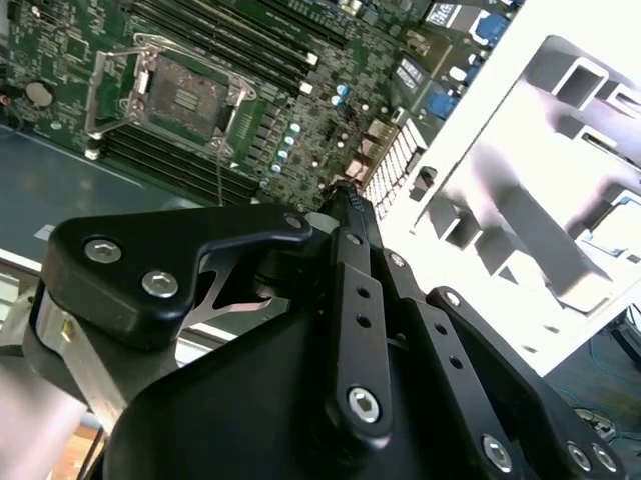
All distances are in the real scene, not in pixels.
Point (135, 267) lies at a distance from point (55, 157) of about 33.9 centimetres.
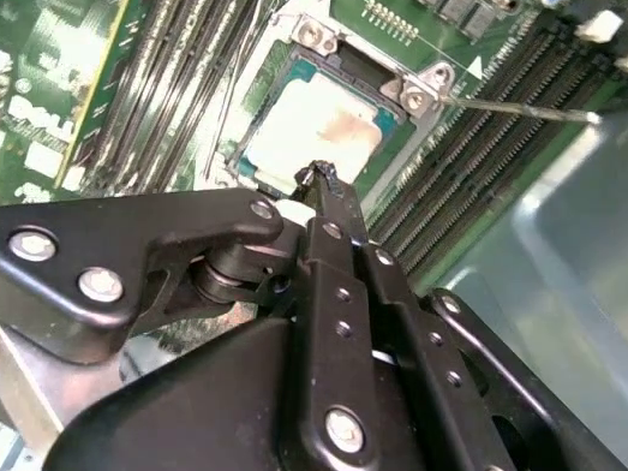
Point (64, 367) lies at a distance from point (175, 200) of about 4.3 centimetres.
